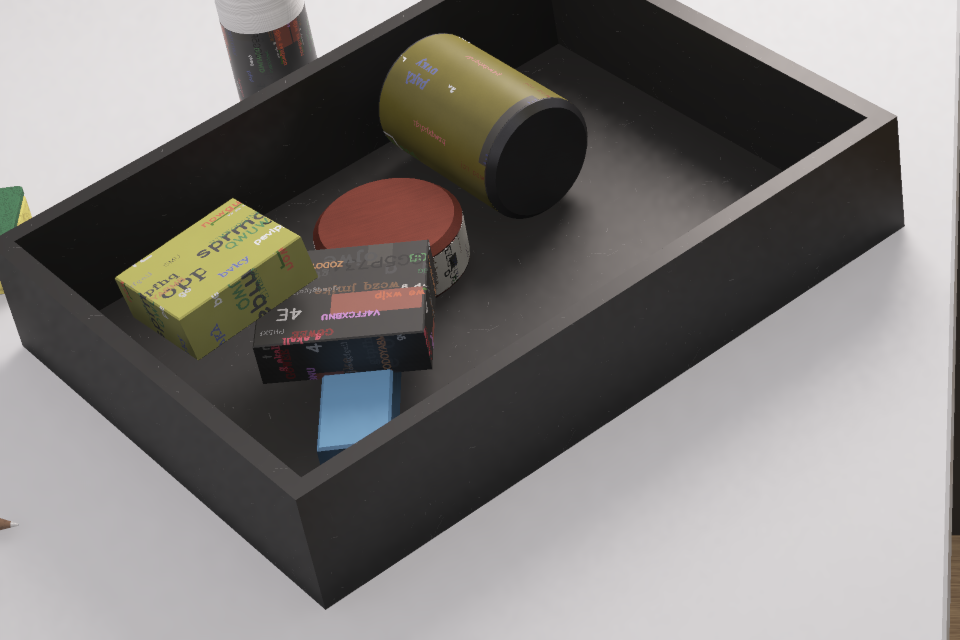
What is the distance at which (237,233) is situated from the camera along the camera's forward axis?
4.628 ft

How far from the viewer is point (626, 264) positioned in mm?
1476

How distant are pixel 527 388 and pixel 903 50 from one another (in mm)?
404

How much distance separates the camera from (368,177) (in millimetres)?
1577

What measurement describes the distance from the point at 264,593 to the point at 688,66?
0.426m

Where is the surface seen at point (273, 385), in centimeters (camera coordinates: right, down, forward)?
(-11.2, 3.6, 144.3)

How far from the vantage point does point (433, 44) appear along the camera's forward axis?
1.541 metres

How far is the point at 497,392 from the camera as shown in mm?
1318

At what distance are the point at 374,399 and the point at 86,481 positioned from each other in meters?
0.162

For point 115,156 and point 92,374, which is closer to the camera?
point 92,374

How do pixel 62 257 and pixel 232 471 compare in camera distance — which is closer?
pixel 232 471

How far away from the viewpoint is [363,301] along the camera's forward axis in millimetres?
1402

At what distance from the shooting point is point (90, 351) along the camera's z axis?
1.408m

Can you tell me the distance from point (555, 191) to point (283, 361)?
212 mm

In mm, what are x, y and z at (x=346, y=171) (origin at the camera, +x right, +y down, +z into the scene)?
(-80, -89, 1585)

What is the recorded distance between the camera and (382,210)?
4.891 feet

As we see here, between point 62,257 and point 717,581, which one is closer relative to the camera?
point 717,581
